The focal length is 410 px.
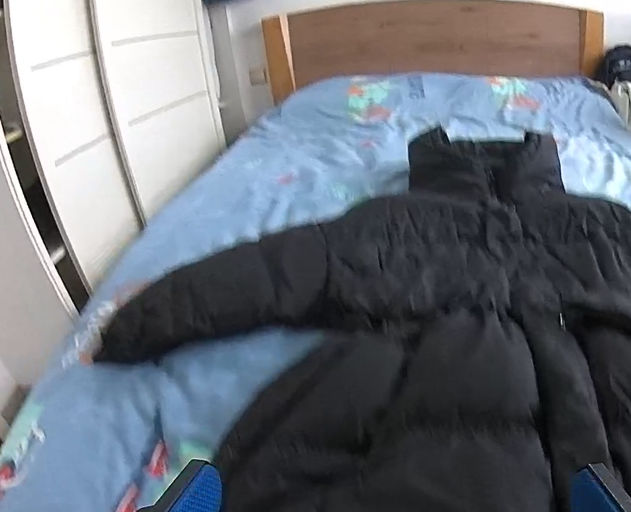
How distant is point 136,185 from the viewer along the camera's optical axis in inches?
51.28

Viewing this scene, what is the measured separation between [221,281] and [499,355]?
13.86 inches

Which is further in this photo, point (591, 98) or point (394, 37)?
point (394, 37)

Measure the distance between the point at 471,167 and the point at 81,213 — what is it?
103.5 cm

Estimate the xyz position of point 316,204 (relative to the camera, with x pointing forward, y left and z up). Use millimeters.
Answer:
(756, 0, 95)

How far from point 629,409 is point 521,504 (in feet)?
0.402

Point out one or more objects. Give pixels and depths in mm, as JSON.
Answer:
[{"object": "wooden headboard", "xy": [433, 37], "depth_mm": 1639}, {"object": "blue bed", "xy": [132, 436], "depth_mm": 376}, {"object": "long black puffer coat", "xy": [453, 397], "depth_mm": 274}]

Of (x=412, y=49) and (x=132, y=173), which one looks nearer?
(x=132, y=173)

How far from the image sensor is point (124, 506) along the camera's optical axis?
0.298 meters

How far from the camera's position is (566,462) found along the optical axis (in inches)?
8.16

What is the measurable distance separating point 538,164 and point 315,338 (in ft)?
1.586

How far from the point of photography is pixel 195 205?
3.009 feet

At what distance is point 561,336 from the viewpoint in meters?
0.312

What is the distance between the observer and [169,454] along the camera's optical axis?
345mm

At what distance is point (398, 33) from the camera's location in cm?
166.6

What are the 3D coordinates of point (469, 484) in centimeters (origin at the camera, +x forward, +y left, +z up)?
(21.3, -9.3, -14.1)

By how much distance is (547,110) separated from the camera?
1.246 meters
